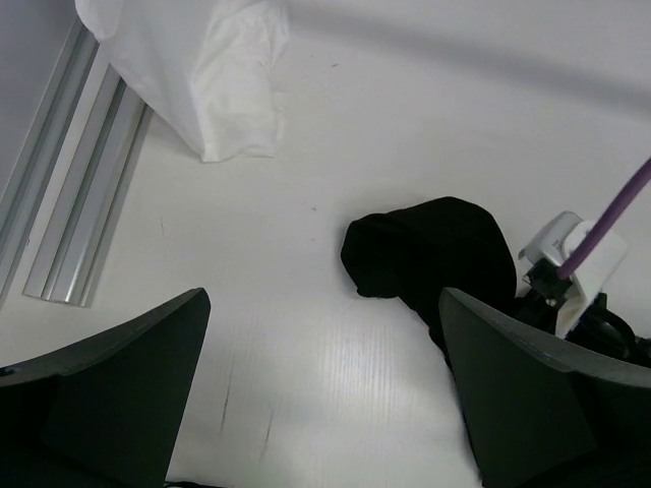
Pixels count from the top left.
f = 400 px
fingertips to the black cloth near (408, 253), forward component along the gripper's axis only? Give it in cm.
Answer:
14.6 cm
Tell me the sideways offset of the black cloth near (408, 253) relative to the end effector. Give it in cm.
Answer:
right by 7.5 cm
